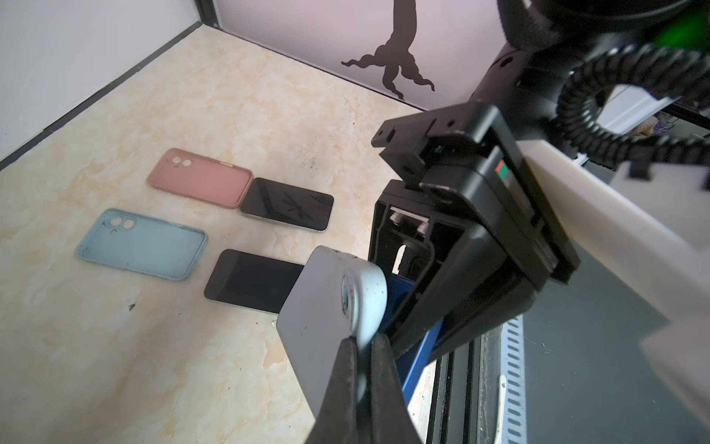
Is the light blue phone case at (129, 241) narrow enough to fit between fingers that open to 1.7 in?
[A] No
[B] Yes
[A]
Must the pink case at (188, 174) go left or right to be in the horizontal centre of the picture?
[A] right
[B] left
[A]
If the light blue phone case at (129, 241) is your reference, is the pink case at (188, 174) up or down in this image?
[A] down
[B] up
[B]
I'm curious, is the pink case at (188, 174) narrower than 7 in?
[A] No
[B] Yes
[B]
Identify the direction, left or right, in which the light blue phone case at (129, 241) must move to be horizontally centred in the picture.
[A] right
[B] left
[A]
